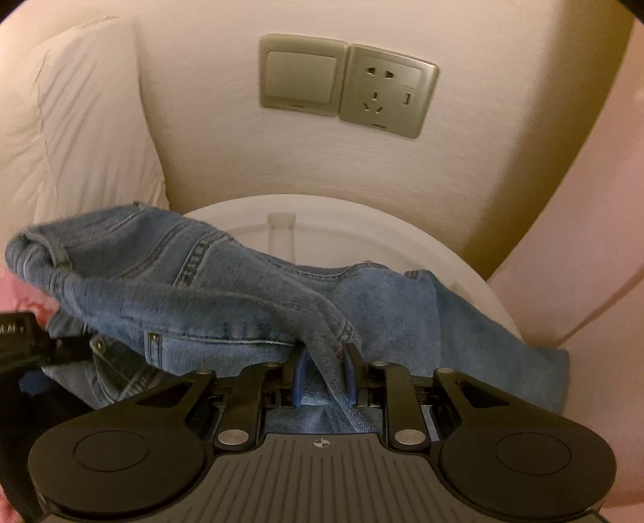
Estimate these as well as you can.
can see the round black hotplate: NO
